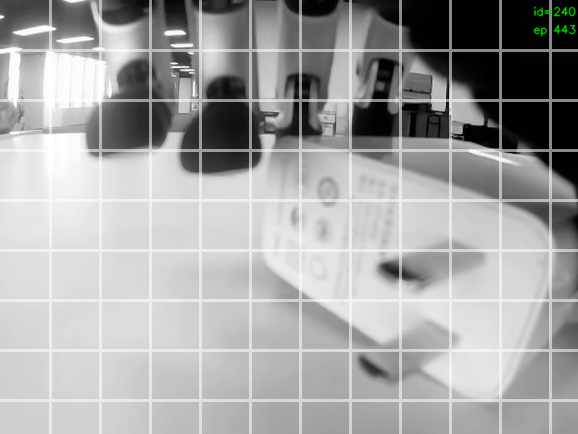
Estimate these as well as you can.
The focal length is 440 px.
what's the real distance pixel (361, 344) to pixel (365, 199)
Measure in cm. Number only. 2.3
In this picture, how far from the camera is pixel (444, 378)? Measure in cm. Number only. 5.6
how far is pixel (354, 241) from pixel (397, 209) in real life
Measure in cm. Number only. 1.0
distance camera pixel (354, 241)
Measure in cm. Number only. 6.9
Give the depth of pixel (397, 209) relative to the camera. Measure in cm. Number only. 6.2
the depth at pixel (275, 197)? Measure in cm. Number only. 8.4
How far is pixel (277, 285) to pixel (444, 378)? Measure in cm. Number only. 4.1
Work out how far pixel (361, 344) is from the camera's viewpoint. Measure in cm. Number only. 6.7
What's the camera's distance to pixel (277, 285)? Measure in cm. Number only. 8.8
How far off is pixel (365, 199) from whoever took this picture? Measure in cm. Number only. 6.7
